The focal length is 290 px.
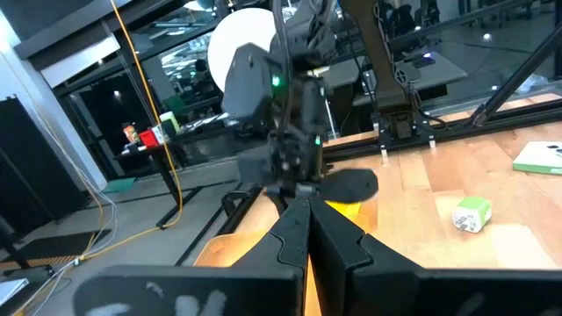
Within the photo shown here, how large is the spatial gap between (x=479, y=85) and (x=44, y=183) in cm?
564.8

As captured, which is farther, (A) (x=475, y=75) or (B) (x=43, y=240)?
(B) (x=43, y=240)

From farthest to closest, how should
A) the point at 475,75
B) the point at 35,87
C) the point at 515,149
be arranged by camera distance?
the point at 35,87
the point at 475,75
the point at 515,149

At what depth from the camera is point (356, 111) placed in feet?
3.392

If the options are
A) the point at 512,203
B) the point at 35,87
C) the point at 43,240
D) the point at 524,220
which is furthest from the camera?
the point at 35,87

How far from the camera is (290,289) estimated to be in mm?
35

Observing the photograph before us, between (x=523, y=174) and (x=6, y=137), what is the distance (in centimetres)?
495.6

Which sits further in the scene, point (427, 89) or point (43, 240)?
point (43, 240)

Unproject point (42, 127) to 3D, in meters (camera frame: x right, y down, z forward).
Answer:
(-3.390, -0.466, 3.951)

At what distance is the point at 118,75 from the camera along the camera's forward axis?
386.9 cm

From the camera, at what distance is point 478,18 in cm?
302.8

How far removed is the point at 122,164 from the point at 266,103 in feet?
16.832

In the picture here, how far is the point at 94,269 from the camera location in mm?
2445

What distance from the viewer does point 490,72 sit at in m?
3.142

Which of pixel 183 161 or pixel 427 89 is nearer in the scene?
pixel 427 89

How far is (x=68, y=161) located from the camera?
4167mm

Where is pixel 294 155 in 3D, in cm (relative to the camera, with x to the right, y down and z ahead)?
(1.2, -0.6, 31.8)

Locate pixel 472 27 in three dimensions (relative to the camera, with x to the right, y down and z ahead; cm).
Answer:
(206.2, -145.3, 306.7)

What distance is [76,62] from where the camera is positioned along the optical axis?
384.7 centimetres

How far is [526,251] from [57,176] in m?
5.093

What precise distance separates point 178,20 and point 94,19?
1.171 m

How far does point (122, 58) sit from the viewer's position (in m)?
3.672

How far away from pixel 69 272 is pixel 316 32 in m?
3.219
